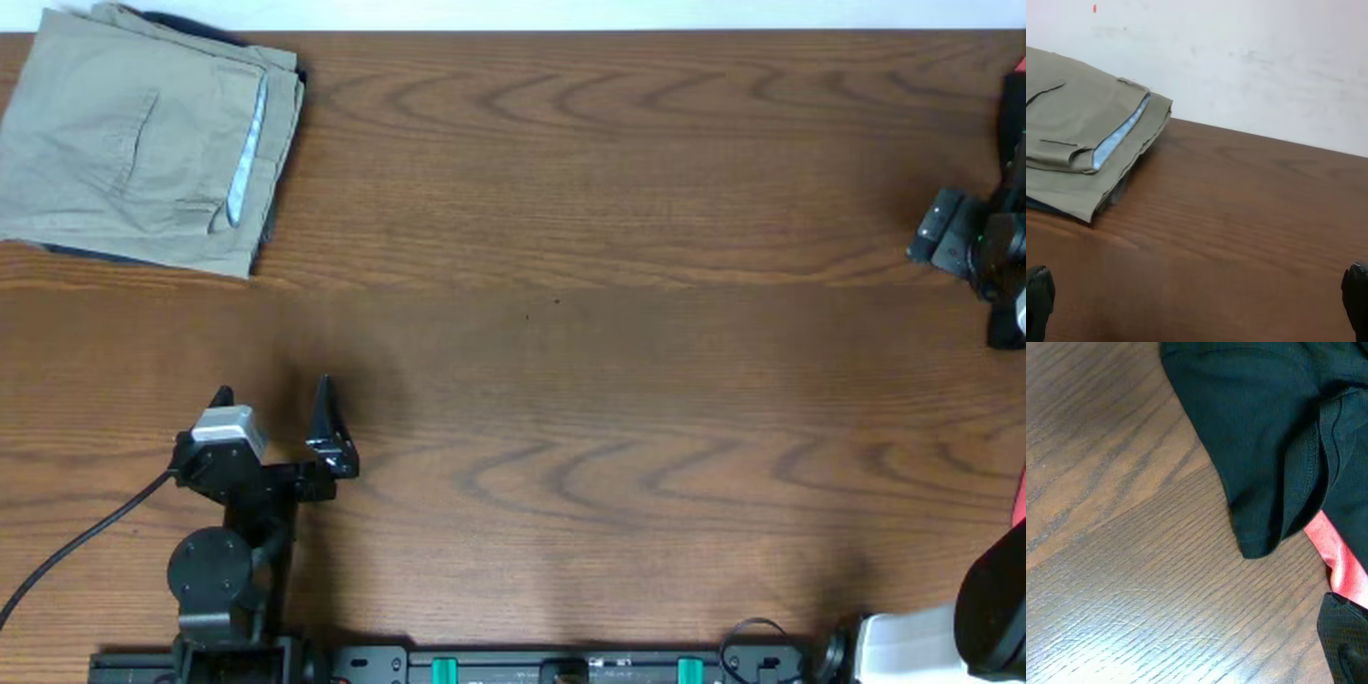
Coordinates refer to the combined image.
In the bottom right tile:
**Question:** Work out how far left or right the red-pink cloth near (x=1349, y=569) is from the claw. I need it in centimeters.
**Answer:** 14.9 right

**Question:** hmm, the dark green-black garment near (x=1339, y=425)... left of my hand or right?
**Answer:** right

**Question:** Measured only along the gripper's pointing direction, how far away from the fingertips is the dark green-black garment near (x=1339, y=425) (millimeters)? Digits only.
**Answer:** 169

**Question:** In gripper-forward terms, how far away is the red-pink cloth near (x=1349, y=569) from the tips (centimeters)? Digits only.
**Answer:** 13.6

